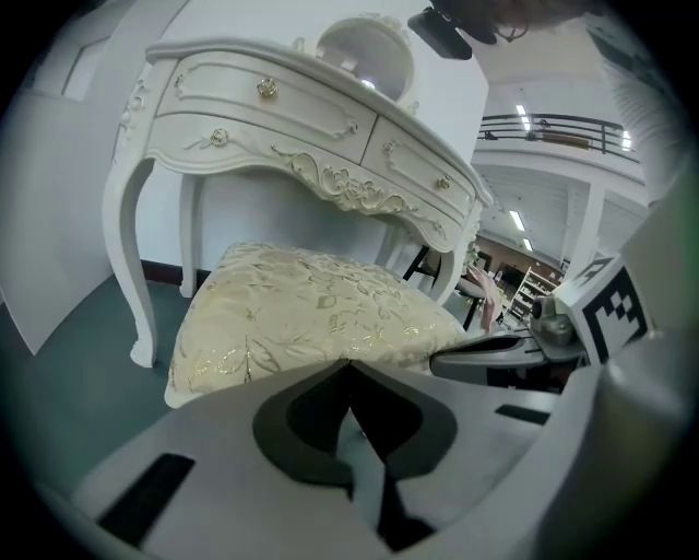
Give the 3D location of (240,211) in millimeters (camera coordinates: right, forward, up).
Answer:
(-445, 586, 280)

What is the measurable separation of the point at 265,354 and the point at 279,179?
2.300ft

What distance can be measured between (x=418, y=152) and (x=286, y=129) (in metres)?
0.275

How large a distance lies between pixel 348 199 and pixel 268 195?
1.581ft

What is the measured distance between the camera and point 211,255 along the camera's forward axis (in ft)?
2.014

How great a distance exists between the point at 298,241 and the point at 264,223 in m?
0.169

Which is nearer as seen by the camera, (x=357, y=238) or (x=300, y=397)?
(x=300, y=397)

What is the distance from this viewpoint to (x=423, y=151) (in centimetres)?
29.8

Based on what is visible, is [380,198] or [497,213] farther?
[497,213]

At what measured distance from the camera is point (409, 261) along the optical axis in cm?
88.8

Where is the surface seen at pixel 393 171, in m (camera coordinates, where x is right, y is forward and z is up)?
(0.095, 0.307, 0.229)

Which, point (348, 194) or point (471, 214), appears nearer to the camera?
point (348, 194)

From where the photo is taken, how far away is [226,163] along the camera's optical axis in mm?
193

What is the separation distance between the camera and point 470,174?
1.108 feet

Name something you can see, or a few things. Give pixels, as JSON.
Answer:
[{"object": "stool", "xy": [305, 313]}, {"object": "white carved dressing table", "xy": [274, 120]}, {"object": "white panel", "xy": [56, 220]}]

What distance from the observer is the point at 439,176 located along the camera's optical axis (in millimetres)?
334

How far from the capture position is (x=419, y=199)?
35.1 cm

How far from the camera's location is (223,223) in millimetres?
579
